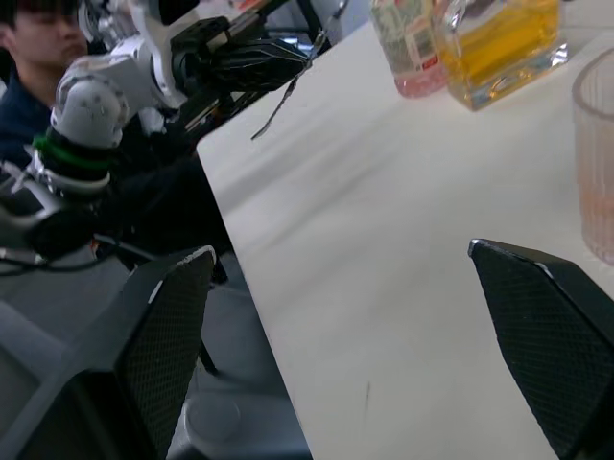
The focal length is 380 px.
Comparing how far the point at column 581, row 217 and the point at column 146, row 447 are from the camera, the nearer is the point at column 146, row 447.
Comparing how far the point at column 164, row 313 and the point at column 289, row 171 are from the camera, the nearer is the point at column 164, row 313.
Comparing how far the point at column 452, row 69 and the point at column 205, row 254 are from the camera, the nearer is the point at column 205, row 254.
